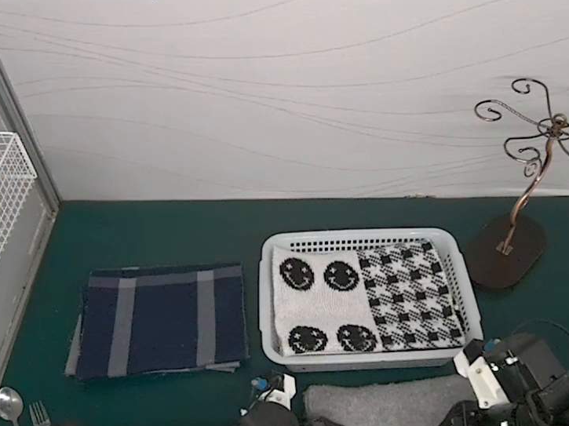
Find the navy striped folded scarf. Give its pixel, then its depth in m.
(131, 320), 1.013 m
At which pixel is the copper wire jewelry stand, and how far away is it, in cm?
(505, 252), 112.4 cm
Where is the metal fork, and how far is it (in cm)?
(39, 417), 91.9 cm
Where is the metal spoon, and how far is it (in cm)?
(9, 402), 91.9 cm
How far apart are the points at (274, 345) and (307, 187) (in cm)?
45.2
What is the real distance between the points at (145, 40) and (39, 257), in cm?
49.7
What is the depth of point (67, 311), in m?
1.043
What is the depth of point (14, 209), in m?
0.767
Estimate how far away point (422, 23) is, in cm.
96.6
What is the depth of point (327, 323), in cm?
92.1
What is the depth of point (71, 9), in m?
0.937
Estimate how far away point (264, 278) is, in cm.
97.3
